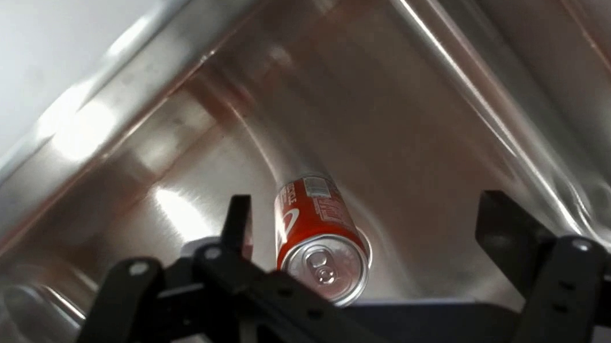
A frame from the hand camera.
The surface at 398,47 is less than 40 centimeters from camera, true?
Answer:
Yes.
What's the depth of the surface at 266,258 in this frame? I need it in cm.
Answer:
Looks like 26 centimeters.
More than 11 centimeters between the camera and the surface at 388,54?
Answer:
Yes.
What's the as-the-crow-flies distance from the surface at 481,159 to the surface at 388,54? I need it in cm.
Answer:
approx 8 centimeters
20 centimeters: is the surface at 590,336 farther than that from the camera?
Answer:
No.
From where the camera stands, is the surface at 22,308 or the surface at 358,46 closer?
Answer:
That would be the surface at 358,46.
